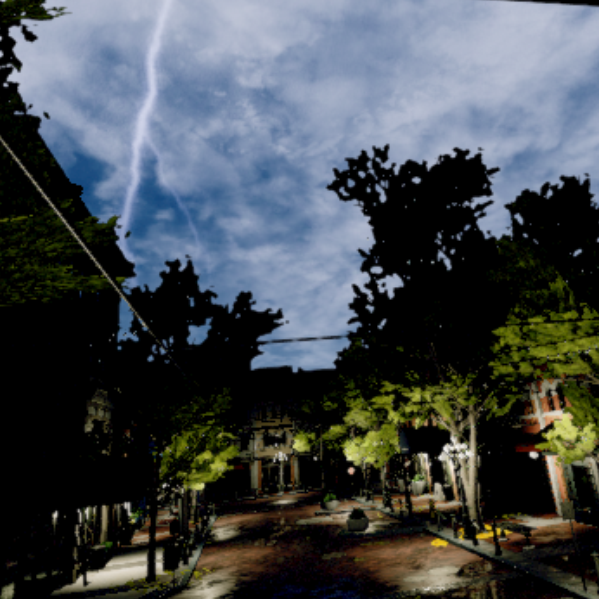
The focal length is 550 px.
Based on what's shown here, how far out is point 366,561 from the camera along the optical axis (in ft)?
71.0

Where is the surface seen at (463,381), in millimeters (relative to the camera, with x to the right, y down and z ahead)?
(6435, 3058, 21474)

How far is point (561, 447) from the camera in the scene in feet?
46.1

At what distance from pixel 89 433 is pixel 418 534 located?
597 inches

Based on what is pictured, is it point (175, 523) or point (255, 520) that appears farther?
point (255, 520)

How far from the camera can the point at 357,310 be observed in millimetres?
27805

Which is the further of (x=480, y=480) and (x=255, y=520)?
(x=255, y=520)

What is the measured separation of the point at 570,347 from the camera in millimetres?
14091

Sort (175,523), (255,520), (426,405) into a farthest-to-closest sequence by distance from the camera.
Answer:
(255,520), (426,405), (175,523)

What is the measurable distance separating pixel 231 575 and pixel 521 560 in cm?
1054

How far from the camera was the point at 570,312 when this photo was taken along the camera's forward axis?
13417mm

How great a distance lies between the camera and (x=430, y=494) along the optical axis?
129 feet

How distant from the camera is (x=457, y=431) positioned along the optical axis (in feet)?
78.7

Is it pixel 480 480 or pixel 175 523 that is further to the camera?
pixel 480 480

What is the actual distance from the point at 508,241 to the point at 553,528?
1353 cm

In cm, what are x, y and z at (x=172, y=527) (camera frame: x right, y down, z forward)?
(-423, 774, 2150)

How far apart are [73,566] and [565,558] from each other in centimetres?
1807

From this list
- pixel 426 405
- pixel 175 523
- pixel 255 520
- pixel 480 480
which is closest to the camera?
pixel 175 523

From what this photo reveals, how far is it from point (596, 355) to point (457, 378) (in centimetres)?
721

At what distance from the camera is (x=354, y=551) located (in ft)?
78.5

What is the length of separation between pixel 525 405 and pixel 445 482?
35.3ft

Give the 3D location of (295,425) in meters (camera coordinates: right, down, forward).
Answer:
(0.06, 12.70, 61.38)

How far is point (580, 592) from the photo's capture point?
1393 centimetres
